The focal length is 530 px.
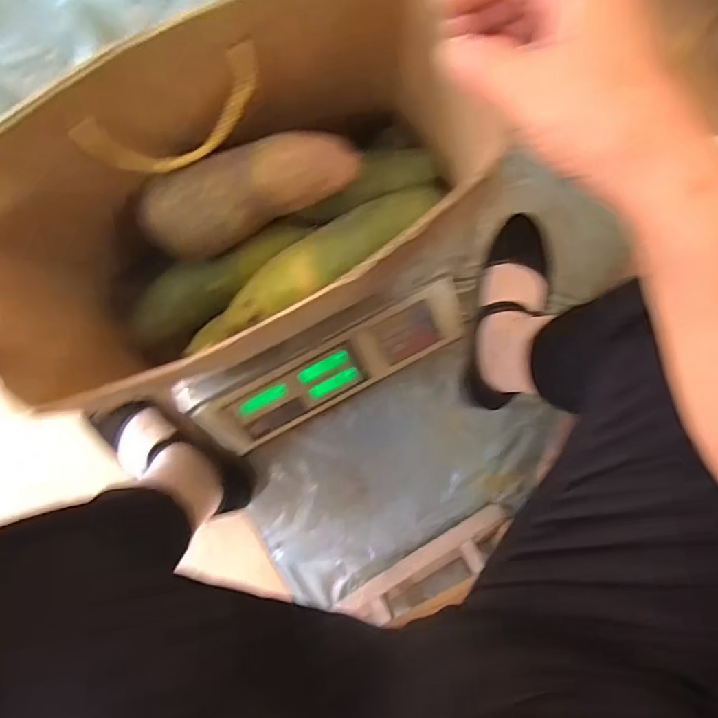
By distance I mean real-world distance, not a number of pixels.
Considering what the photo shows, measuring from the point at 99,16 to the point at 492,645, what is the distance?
0.82 meters

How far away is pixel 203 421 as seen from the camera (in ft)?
2.08

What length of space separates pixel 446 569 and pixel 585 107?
1.963 feet

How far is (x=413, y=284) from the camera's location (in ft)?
1.94

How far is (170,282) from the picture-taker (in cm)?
50.0

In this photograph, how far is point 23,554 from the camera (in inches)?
14.00

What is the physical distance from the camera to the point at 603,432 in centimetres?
33.3

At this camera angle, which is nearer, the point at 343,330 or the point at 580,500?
the point at 580,500

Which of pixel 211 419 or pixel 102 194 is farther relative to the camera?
pixel 211 419

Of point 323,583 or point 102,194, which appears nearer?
point 102,194

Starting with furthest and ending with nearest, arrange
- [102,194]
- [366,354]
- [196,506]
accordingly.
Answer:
[366,354] → [196,506] → [102,194]

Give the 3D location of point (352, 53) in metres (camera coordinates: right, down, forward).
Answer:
(-0.002, -0.225, 0.426)

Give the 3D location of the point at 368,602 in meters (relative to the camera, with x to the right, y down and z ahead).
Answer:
(0.014, 0.324, 0.662)

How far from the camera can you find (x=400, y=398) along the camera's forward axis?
69.2 cm

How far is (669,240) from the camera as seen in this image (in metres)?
0.22

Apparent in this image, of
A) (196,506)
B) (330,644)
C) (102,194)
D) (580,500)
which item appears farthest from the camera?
(196,506)

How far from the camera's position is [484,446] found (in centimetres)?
68.6

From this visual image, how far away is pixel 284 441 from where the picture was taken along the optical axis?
694 mm

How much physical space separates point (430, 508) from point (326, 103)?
48.1cm

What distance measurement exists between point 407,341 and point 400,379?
51 millimetres

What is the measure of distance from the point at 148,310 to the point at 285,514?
1.086 ft

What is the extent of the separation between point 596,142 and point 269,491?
597 mm

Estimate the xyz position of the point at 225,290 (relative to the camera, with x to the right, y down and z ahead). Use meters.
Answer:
(-0.125, -0.061, 0.519)
